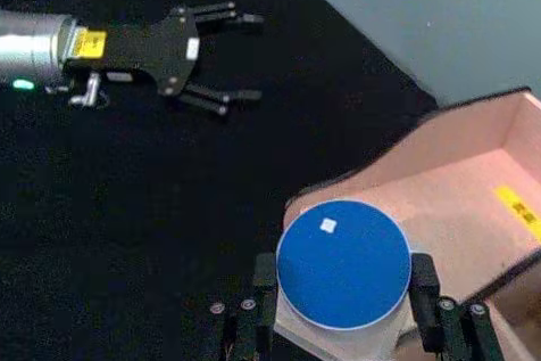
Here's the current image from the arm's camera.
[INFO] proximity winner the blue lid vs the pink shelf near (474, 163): the blue lid
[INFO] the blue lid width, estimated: 4.6 cm
